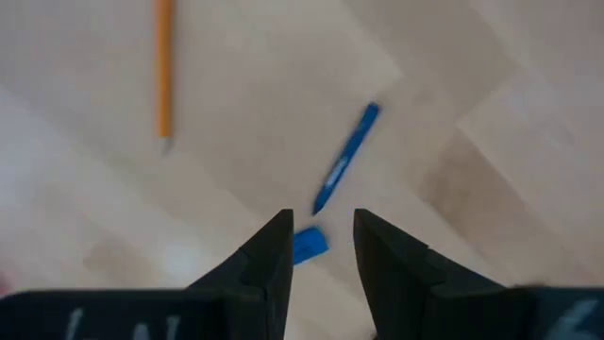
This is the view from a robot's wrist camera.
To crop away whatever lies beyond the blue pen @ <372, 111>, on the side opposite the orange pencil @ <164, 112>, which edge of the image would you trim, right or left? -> right
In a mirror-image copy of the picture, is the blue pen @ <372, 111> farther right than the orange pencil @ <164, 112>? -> no
